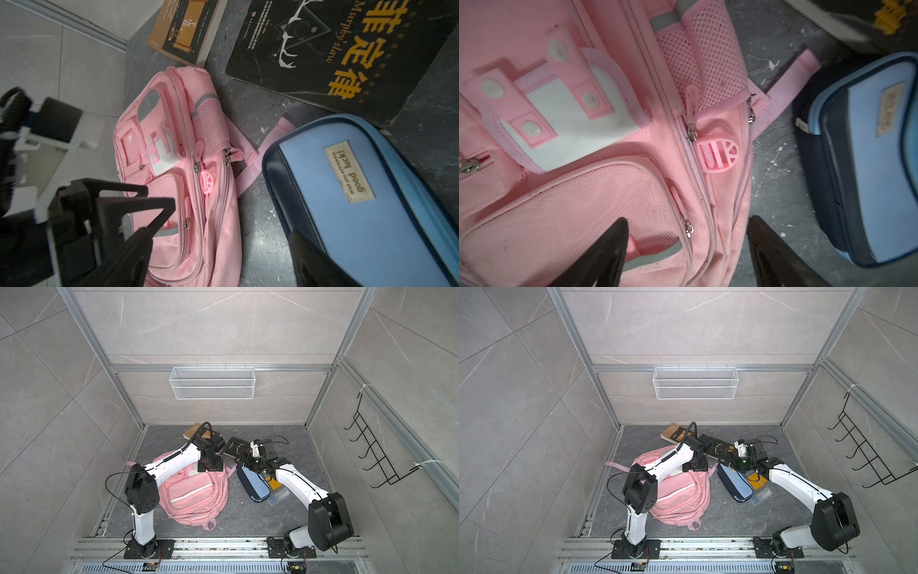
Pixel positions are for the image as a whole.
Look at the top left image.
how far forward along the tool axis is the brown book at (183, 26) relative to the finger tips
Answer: Roughly 0.363 m.
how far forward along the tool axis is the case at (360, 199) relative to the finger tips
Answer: Roughly 0.040 m.
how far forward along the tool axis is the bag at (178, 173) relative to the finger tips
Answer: Roughly 0.169 m.
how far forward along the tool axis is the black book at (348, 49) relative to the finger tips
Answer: Roughly 0.124 m.
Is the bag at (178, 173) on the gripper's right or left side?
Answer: I'd say left.
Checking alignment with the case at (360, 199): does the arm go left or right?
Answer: Right, that's it.
